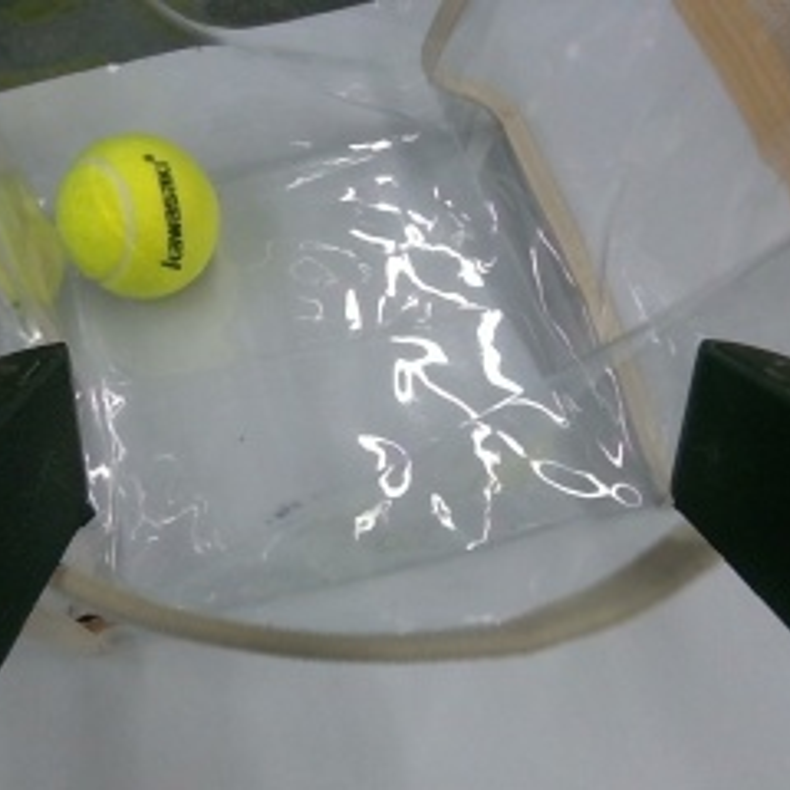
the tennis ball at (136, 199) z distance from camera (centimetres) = 27.7
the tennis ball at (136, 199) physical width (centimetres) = 6.4
